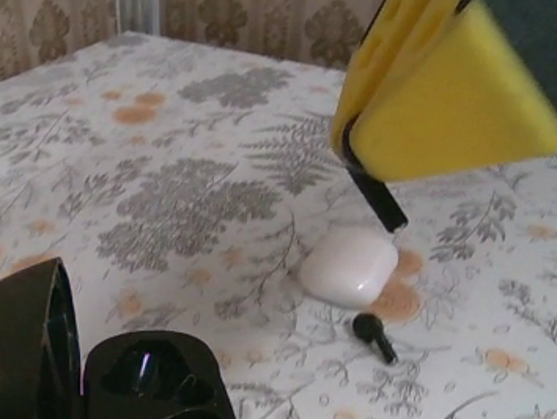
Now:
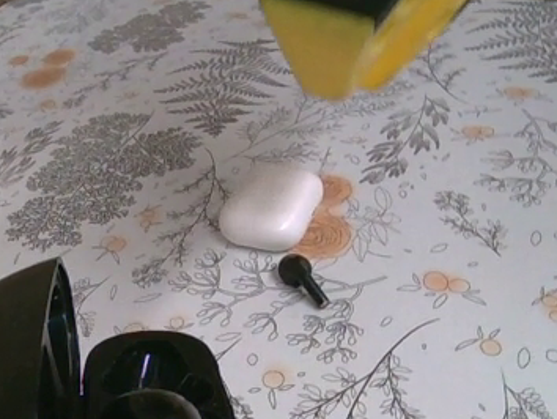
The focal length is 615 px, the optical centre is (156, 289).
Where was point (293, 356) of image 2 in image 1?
[362, 404]
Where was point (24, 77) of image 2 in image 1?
[116, 112]
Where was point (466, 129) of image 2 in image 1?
[531, 228]
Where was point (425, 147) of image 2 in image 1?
[492, 237]
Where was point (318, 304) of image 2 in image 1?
[388, 361]
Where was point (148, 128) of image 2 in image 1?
[232, 177]
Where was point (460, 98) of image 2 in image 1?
[526, 199]
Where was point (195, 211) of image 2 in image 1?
[275, 260]
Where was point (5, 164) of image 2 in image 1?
[97, 187]
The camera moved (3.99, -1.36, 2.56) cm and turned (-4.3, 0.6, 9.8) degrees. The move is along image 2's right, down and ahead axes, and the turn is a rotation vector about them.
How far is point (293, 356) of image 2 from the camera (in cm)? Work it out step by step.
Match in image 1: (362, 404)
Lens distortion: small
With the camera's turn undone = (362, 404) rotated by (4.3, -0.6, -9.8) degrees = (366, 321)
Shift in x = 366 - 293 = 73 px
Pixels from centre = 366 - 156 = 210 px
Depth = (focal length * move right - pixels from centre * move ahead) / shift = (615 * 3.99 - 210 * 2.56) / 73 = (2453.85 - 537.6) / 73 = 1916.25 / 73 = 26.2 cm
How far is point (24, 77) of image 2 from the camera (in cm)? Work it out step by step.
Match in image 1: (116, 112)
Lens distortion: small
With the camera's turn undone = (116, 112) rotated by (4.3, -0.6, -9.8) degrees = (74, 71)
Shift in x = 74 - 24 = 50 px
Pixels from centre = 74 - 156 = -82 px
Depth = (focal length * move right - pixels from centre * move ahead) / shift = (615 * 3.99 - (-82) * 2.56) / 50 = (2453.85 - (-209.92)) / 50 = 2663.77 / 50 = 53.3 cm
